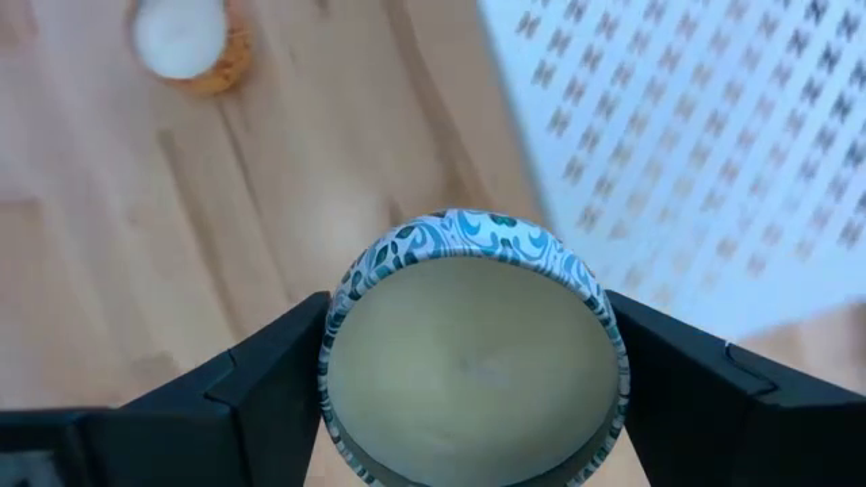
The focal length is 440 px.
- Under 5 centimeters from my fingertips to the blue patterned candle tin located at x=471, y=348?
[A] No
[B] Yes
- [B] Yes
